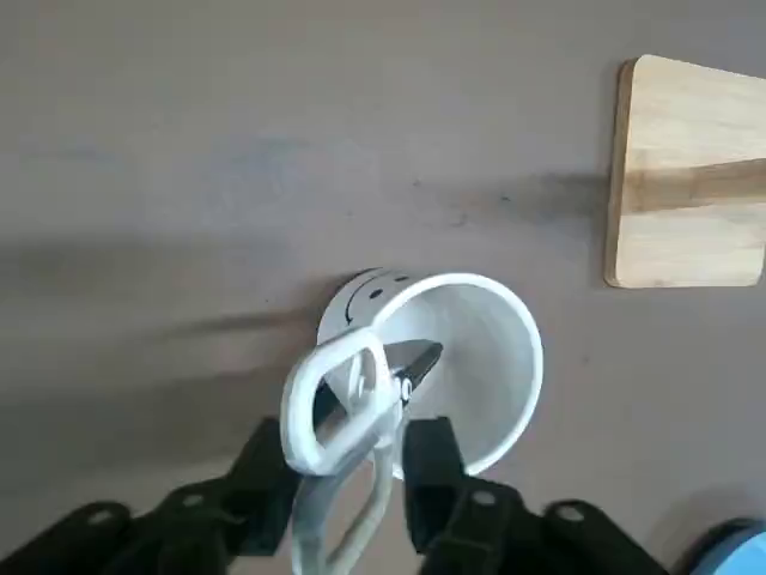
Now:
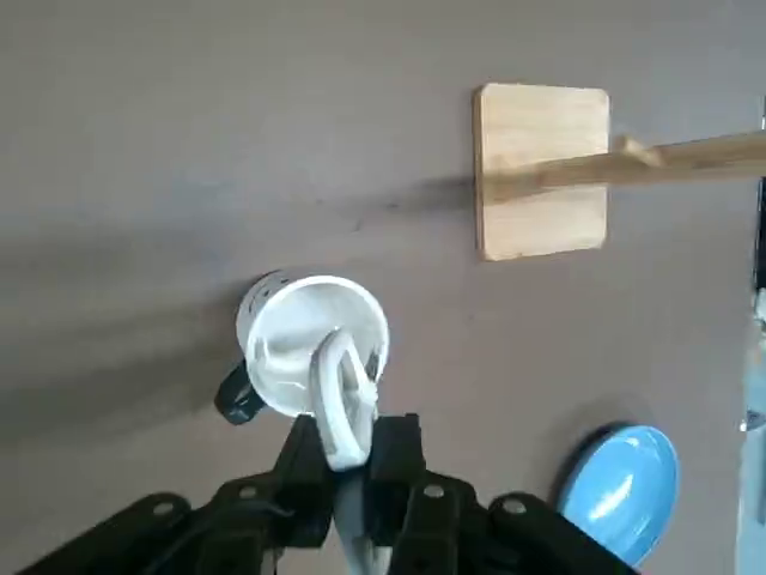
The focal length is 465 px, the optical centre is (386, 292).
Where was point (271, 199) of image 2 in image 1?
[354, 171]
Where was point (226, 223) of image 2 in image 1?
[293, 195]
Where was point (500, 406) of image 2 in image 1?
[609, 480]
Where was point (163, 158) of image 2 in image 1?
[222, 98]
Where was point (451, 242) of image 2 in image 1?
[573, 257]
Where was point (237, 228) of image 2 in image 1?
[306, 203]
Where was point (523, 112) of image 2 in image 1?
[682, 98]
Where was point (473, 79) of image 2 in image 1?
[623, 50]
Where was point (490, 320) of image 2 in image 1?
[608, 365]
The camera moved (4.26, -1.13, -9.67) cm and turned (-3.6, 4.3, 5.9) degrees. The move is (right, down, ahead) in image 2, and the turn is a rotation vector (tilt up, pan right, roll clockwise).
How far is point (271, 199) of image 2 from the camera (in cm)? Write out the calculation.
Same point in image 1: (354, 171)
Lens distortion: small
Without the rotation = (354, 171) rotated by (3.6, -4.3, -5.9) degrees = (304, 144)
Shift in y = 144 − 199 = -55 px
Pixels from centre = 144 − 292 = -148 px
Depth = (focal length × move down − pixels from centre × move ahead) / shift = (465 × (-1.13) − (-148) × (-9.67)) / (-55) = (-525.45 − 1431.16) / (-55) = -1956.61 / (-55) = 35.6 cm
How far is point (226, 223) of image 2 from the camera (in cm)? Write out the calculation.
Same point in image 1: (293, 195)
Lens distortion: small
Without the rotation = (293, 195) rotated by (3.6, -4.3, -5.9) degrees = (243, 174)
Shift in y = 174 − 223 = -49 px
Pixels from centre = 174 − 292 = -118 px
Depth = (focal length × move down − pixels from centre × move ahead) / shift = (465 × (-1.13) − (-118) × (-9.67)) / (-49) = (-525.45 − 1141.06) / (-49) = -1666.51 / (-49) = 34.0 cm
